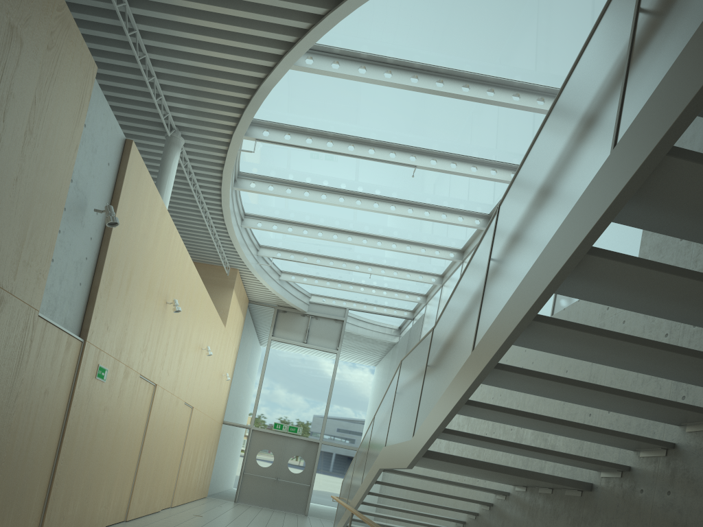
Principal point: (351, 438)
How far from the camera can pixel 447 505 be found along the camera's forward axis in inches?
364

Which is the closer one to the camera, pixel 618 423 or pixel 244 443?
pixel 618 423

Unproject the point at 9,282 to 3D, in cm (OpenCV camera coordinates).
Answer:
(-240, -109, 409)

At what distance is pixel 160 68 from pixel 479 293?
503 centimetres

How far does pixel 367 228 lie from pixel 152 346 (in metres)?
5.41

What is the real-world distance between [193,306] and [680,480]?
26.7 ft

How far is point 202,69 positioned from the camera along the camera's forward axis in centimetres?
643

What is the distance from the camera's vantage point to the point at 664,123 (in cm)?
183

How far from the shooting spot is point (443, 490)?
31.7 ft

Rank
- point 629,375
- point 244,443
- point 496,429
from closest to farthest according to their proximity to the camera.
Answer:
point 629,375 → point 496,429 → point 244,443

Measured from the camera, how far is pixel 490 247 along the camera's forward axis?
145 inches

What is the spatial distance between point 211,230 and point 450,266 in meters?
5.20

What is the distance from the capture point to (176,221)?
11069 millimetres

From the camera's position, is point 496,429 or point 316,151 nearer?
point 496,429

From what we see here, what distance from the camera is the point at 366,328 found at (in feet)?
55.3

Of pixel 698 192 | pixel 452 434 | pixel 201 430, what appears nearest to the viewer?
pixel 698 192

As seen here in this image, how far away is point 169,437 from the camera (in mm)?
10022

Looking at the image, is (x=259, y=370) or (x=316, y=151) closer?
(x=316, y=151)

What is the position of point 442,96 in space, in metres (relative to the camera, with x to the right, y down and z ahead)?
(1.10, -4.15, 7.07)

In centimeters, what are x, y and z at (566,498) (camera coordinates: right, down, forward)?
(197, 55, 533)

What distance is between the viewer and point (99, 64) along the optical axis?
6538mm

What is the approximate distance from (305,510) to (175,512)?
5917 millimetres

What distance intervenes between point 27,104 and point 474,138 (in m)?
5.82
